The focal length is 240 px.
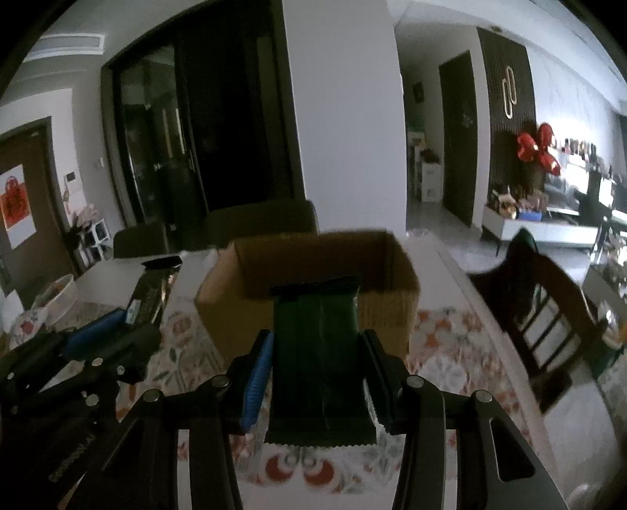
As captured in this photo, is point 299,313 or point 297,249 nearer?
point 299,313

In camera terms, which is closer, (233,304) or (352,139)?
(233,304)

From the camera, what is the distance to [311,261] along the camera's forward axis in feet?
1.16

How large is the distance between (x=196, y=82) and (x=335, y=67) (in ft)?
3.02

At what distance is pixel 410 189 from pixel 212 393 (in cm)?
378.5

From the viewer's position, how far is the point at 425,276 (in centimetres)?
47.3

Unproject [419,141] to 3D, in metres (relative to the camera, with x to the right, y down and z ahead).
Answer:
(1.614, -2.026, 3.176)

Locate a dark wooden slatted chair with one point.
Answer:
(548, 310)

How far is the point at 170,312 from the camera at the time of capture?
452 millimetres

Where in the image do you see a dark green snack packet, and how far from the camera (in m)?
[319, 365], 0.109 m

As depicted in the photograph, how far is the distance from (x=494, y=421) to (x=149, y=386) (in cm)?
42.8

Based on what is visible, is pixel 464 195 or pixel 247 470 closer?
pixel 247 470

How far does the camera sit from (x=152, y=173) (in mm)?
1419

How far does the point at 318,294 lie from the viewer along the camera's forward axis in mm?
131

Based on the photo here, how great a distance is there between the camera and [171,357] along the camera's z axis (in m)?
0.34

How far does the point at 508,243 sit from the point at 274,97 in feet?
7.35

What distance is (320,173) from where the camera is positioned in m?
1.27

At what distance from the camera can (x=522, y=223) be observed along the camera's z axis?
1.54m

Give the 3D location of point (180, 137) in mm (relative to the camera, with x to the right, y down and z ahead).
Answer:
(-931, -907, 1273)

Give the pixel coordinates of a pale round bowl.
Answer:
(59,291)
